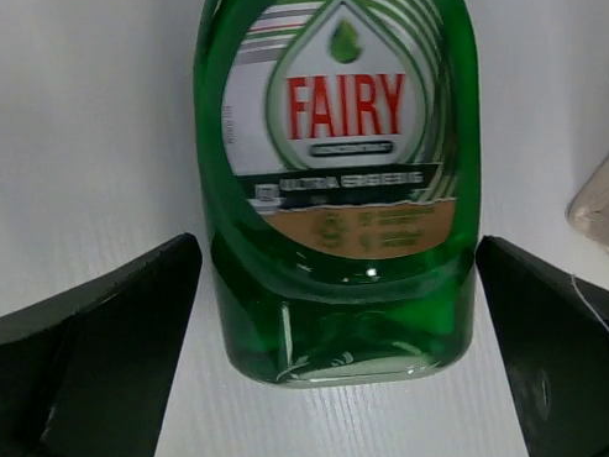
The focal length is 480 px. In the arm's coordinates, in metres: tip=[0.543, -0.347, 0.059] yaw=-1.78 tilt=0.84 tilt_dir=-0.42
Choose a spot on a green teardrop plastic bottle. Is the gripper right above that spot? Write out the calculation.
Green teardrop plastic bottle: pixel (340, 134)
Spot straight below the gripper: (341, 249)
Gap right in the picture ≈ -0.005 m
Gap up in the picture ≈ 0.035 m
Picture right, in the arm's axes = (cos(yaw), sin(yaw)) = (cos(-1.78), sin(-1.78)) = (-0.208, -0.978)
Picture up, in the arm's axes = (-sin(yaw), cos(yaw)) = (0.978, -0.208)
Move = gap right × picture right + gap up × picture up = -0.005 × (-0.208, -0.978) + 0.035 × (0.978, -0.208) = (0.035, -0.002) m
Goal = tip + move = (0.543, -0.347) + (0.035, -0.002) = (0.578, -0.349) m
Distance to move = √(0.035² + (-0.002)²) = 0.035 m
Lined up (within 0.02 m)? 0.035 ≥ 0.02, so no
